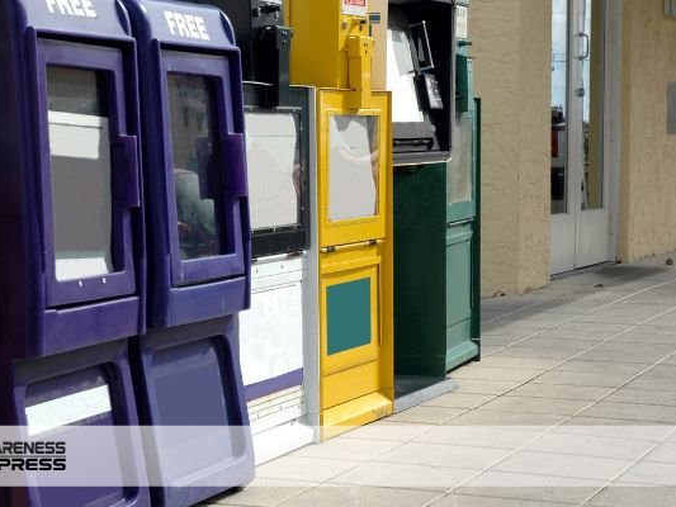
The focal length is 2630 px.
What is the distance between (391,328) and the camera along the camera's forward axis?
38.1 ft

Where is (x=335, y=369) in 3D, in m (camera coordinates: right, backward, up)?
(-0.01, -10.81, -0.48)

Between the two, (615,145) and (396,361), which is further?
(615,145)

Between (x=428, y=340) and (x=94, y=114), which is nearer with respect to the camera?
(x=94, y=114)

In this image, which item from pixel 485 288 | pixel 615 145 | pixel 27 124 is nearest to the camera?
pixel 27 124

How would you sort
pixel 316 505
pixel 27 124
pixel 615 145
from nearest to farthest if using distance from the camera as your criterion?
pixel 27 124 → pixel 316 505 → pixel 615 145

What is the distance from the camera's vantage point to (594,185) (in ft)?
78.5

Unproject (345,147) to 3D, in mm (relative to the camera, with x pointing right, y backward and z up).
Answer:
(32, -10907, 439)

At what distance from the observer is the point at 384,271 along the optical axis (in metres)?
11.5

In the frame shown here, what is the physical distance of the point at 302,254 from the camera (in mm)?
10357

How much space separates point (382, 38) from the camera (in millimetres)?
11753

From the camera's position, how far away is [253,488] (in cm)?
920

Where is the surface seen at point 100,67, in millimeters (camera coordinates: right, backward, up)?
(-679, -7526, 532)

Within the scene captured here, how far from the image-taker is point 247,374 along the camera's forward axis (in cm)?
954

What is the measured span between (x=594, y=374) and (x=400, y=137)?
2089 mm

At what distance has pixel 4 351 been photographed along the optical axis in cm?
696

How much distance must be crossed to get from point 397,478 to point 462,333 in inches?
176

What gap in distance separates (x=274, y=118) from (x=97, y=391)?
8.00ft

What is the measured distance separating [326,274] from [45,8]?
3668mm

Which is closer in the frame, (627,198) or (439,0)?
(439,0)

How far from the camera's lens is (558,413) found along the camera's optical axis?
462 inches

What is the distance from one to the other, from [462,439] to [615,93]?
13.8 meters

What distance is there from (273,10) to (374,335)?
1.96 meters
